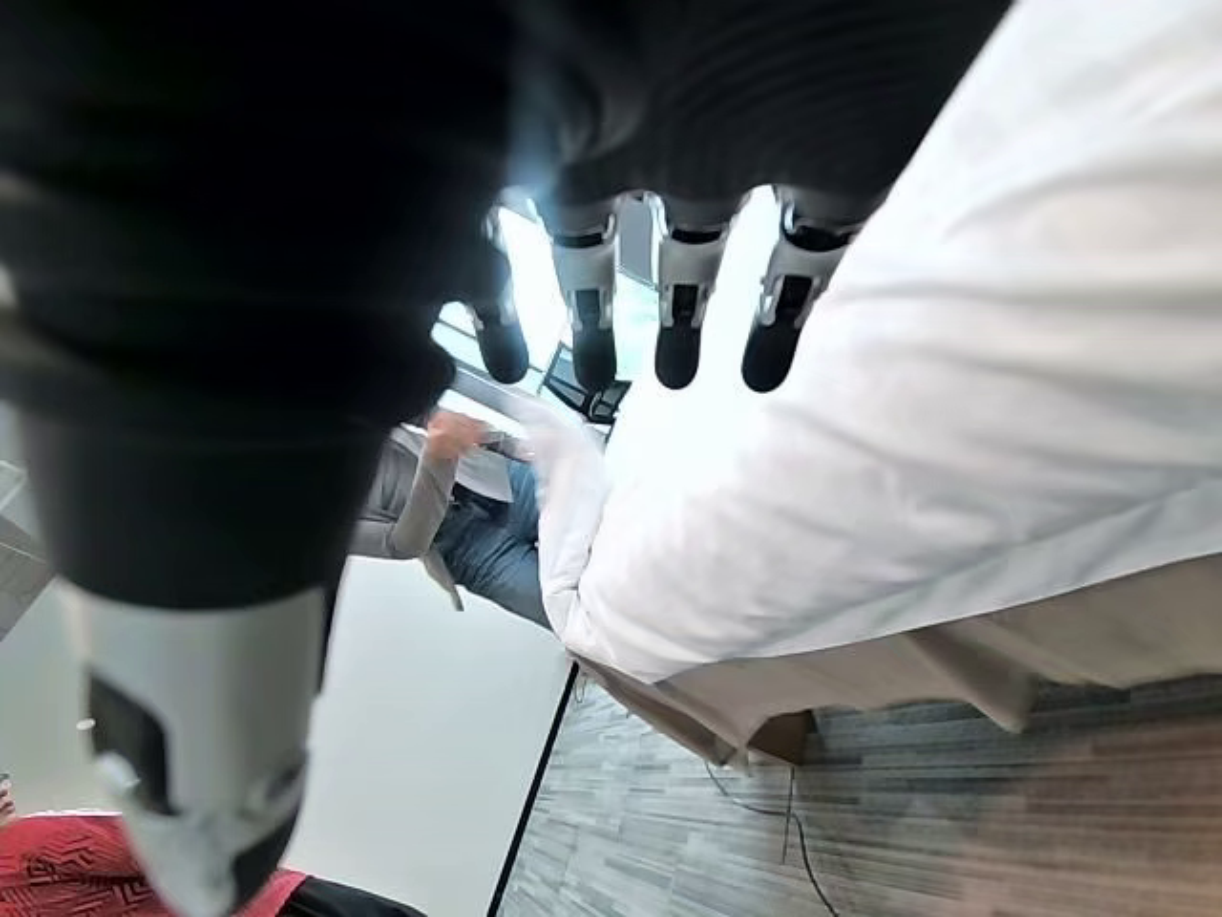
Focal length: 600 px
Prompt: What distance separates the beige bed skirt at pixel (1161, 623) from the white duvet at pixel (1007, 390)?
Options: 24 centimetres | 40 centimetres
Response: 24 centimetres

